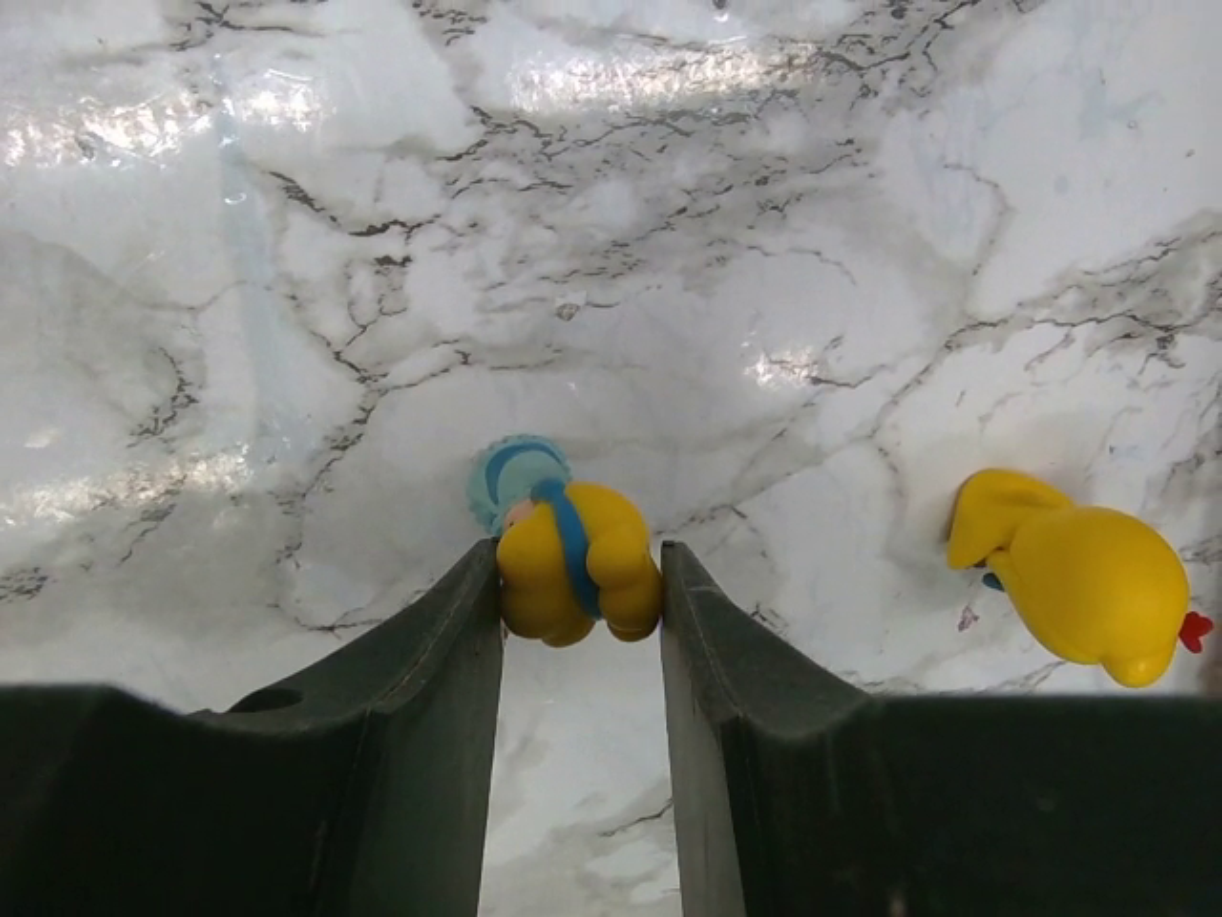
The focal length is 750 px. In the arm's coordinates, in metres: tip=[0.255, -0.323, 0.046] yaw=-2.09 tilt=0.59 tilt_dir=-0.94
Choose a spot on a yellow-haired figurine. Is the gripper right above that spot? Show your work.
Yellow-haired figurine: at (1093, 581)
Spot straight below the gripper: (584, 561)
Gap right in the picture: about 0.115 m
Gap up in the picture: about -0.014 m
Picture right, in the arm's axes = (cos(yaw), sin(yaw)) = (cos(-2.09), sin(-2.09)) = (-0.496, -0.868)
Picture up, in the arm's axes = (-sin(yaw), cos(yaw)) = (0.868, -0.496)
Move = gap right * picture right + gap up * picture up = 0.115 * (-0.496, -0.868) + (-0.014) * (0.868, -0.496) = (-0.069, -0.093) m
Target = tip + move = (0.255, -0.323) + (-0.069, -0.093) = (0.186, -0.416) m
Length of the move = sqrt((-0.069)^2 + (-0.093)^2) = 0.116 m
Lined up (within 0.02 m)? 0.116 >= 0.02, so no
